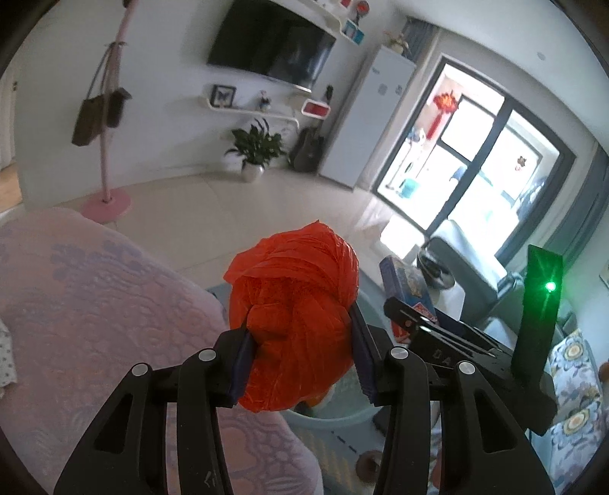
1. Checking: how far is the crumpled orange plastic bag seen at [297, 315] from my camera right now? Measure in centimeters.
around 9.9 centimeters
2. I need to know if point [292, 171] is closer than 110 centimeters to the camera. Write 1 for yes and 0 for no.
0
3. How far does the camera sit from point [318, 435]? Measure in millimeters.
around 398 millimeters
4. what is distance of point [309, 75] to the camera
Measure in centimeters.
around 165.8 centimeters
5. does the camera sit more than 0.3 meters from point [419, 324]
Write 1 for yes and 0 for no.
0
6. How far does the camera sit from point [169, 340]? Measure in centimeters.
around 15.3 centimeters
